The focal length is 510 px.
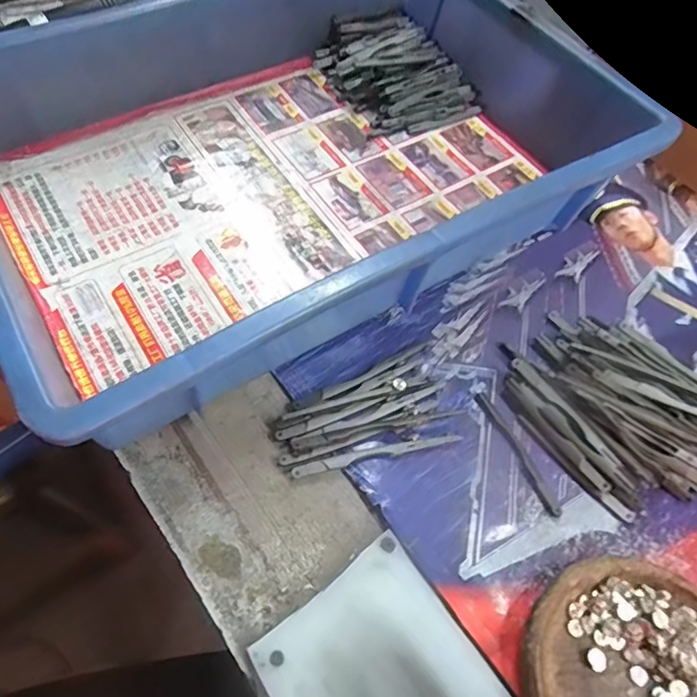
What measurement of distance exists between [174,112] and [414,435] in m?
0.326

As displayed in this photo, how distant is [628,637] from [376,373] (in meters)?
0.182

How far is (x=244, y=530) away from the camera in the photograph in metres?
0.267

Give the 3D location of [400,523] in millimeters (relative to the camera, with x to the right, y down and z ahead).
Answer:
(27, 95, 279)

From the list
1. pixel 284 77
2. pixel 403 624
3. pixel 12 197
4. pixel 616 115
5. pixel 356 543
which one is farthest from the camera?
pixel 284 77

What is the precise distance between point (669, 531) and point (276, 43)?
494 millimetres

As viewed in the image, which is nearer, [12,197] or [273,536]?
[273,536]

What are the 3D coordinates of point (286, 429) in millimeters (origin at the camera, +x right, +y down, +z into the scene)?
(-37, 47, 293)

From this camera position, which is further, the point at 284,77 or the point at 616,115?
the point at 284,77

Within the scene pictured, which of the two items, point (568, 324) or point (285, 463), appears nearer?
point (285, 463)

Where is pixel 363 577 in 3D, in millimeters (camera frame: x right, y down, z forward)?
(7, 116, 258)

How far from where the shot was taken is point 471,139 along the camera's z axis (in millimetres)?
451

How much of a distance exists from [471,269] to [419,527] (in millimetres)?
189

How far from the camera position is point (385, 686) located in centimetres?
23.5

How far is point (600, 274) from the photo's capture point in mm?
401

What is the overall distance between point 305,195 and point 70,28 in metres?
0.202

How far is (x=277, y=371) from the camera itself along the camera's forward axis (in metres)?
0.315

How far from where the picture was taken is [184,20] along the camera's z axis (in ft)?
1.312

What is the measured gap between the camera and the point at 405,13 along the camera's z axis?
0.498 meters

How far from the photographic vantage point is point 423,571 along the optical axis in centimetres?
26.8

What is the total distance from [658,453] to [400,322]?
16.6 centimetres

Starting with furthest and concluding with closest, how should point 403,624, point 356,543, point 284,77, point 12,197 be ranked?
point 284,77, point 12,197, point 356,543, point 403,624

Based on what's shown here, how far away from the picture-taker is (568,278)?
39.4 cm
